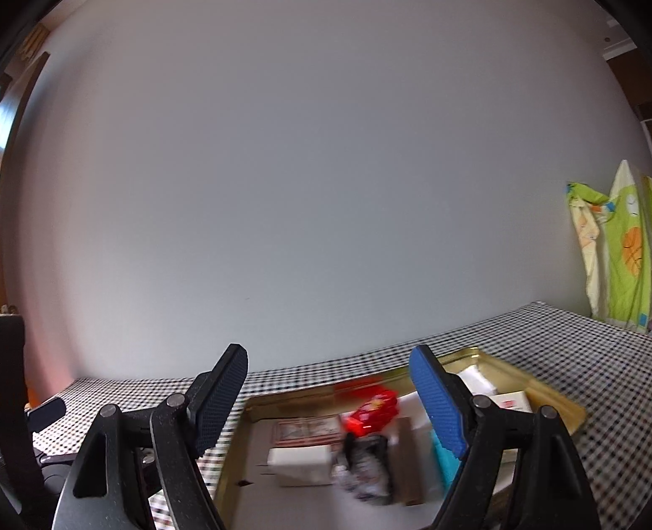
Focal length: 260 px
Q1. Please tell me the depth of the charger located at (298, 463) as seen from the camera.
A) 131.5 centimetres B) 31.9 centimetres C) 15.7 centimetres D) 64.8 centimetres
A1. C)

Q2. So is the red block located at (372, 409) further from the camera than 50 centimetres, would you say?
A) No B) Yes
A2. A)

Q3. Estimate depth: point (478, 218).
A) 76.6 centimetres B) 131.7 centimetres C) 44.6 centimetres
A3. C)

Q4. How much distance separates the camera from point (505, 269)?
A) 79.1 centimetres B) 135.5 centimetres C) 46.2 centimetres D) 27.0 centimetres
A4. C)

Q5. Could you check which is nearer to the camera, point (356, 393) or point (241, 190)?
A) point (241, 190) B) point (356, 393)
A5. B)

Q6. So how far away from us is point (384, 428) in this picture?
A) 34.5 centimetres B) 84.7 centimetres C) 22.0 centimetres D) 54.0 centimetres
A6. C)

